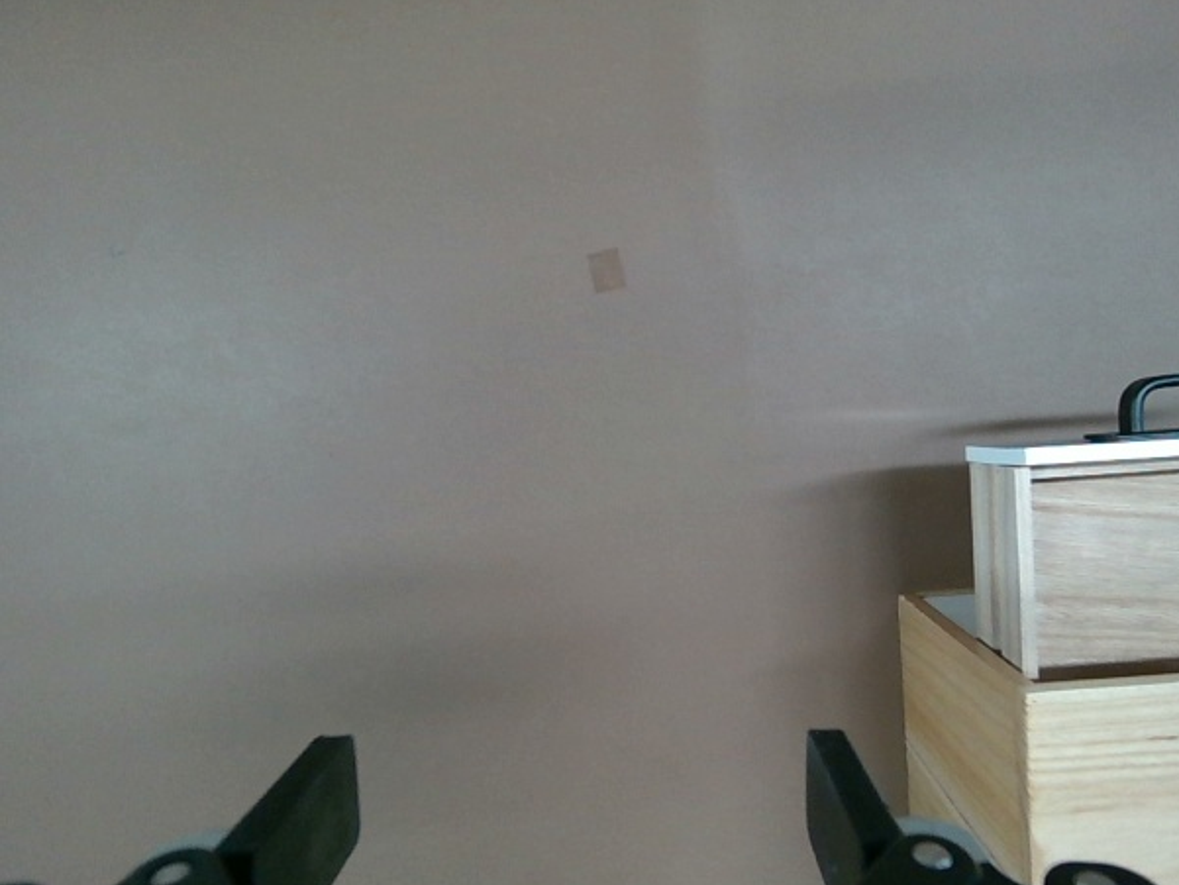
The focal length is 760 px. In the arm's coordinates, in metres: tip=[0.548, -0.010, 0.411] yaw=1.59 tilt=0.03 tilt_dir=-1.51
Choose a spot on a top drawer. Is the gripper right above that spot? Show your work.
Top drawer: at (1113, 550)
Spot straight below the gripper: (640, 491)
Offset right in the image ≈ 0.263 m
Offset up in the image ≈ -0.015 m
Image right, in the arm's axes = (cos(yaw), sin(yaw)) = (cos(1.59), sin(1.59)) = (-0.019, 1.000)
Image up, in the arm's axes = (-sin(yaw), cos(yaw)) = (-1.000, -0.019)
Move = offset right × image right + offset up × image up = 0.263 × (-0.019, 1.000) + (-0.015) × (-1.000, -0.019) = (0.010, 0.263) m
New position = tip + move = (0.548, -0.010) + (0.010, 0.263) = (0.558, 0.253) m
Distance to move = √(0.010² + 0.263²) = 0.263 m
Lined up (within 0.02 m)? 0.263 ≥ 0.02, so no
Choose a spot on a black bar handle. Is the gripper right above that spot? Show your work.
Black bar handle: at (1130, 413)
Spot straight below the gripper: (640, 491)
Offset right in the image ≈ 0.282 m
Offset up in the image ≈ 0.060 m
Image right, in the arm's axes = (cos(yaw), sin(yaw)) = (cos(1.59), sin(1.59)) = (-0.019, 1.000)
Image up, in the arm's axes = (-sin(yaw), cos(yaw)) = (-1.000, -0.019)
Move = offset right × image right + offset up × image up = 0.282 × (-0.019, 1.000) + 0.060 × (-1.000, -0.019) = (-0.065, 0.281) m
New position = tip + move = (0.548, -0.010) + (-0.065, 0.281) = (0.483, 0.271) m
Distance to move = √((-0.065)² + 0.281²) = 0.288 m
Lined up (within 0.02 m)? 0.288 ≥ 0.02, so no
